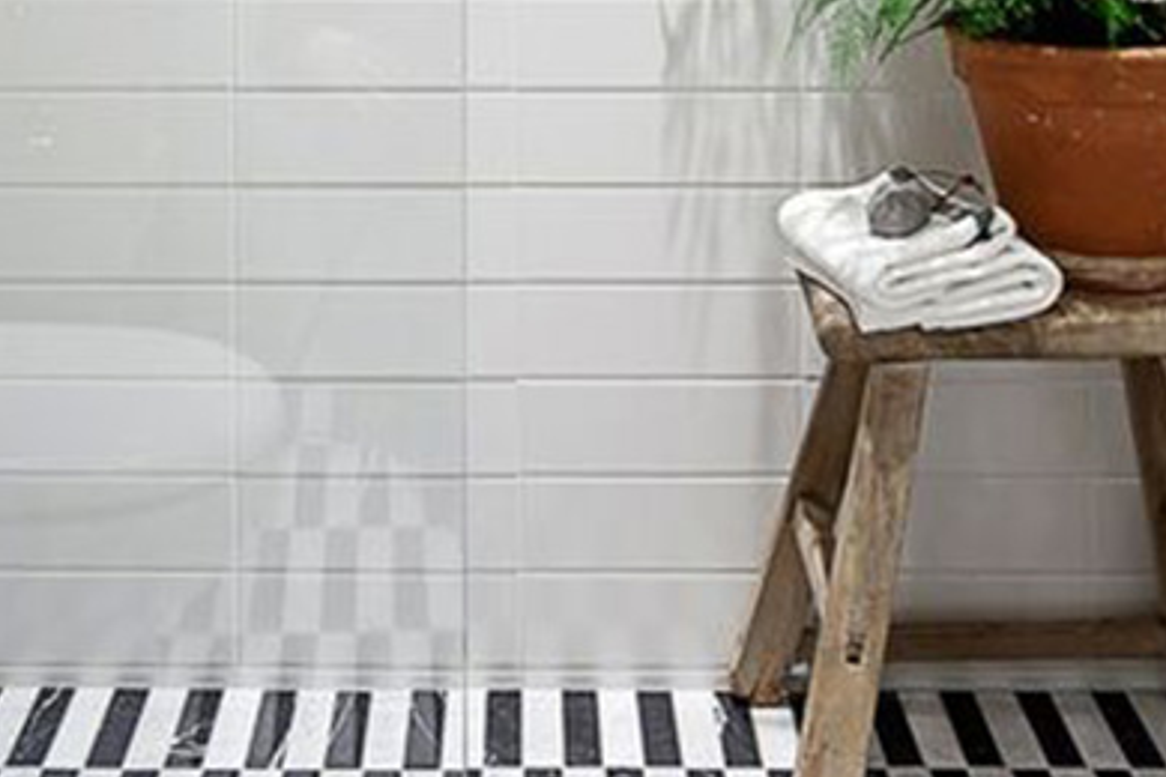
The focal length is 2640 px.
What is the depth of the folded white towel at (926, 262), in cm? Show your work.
Endpoints: (792, 266), (1052, 259)
Actual size ≈ 23.7 cm
Apparent size = √((1052 - 792)² + (266 - 259)²) = 260 px
Depth = focal length · actual size / apparent size = 2640 · 23.7 / 260 = 240.6 cm
